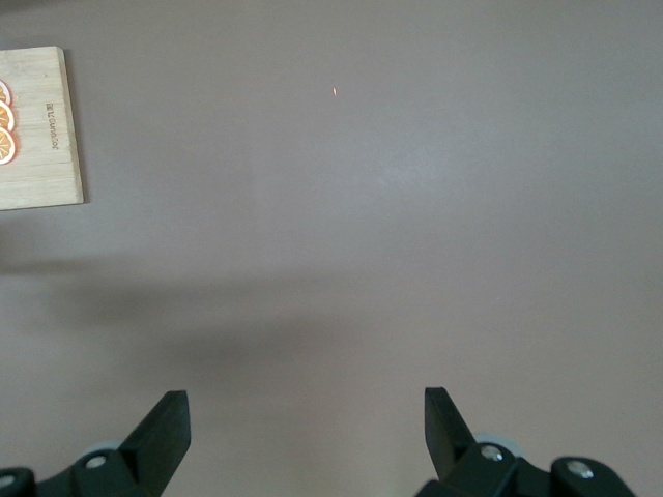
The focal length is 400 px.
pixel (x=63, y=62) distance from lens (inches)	24.2
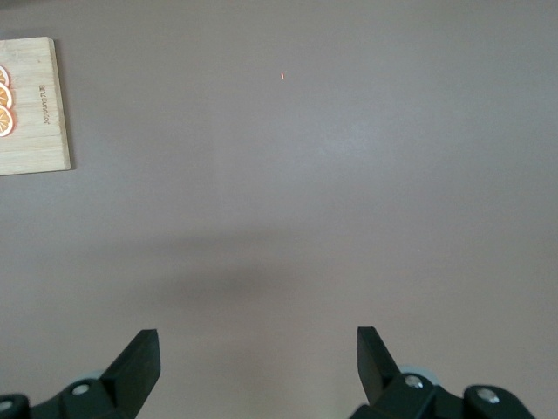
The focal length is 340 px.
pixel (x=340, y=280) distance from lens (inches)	25.7
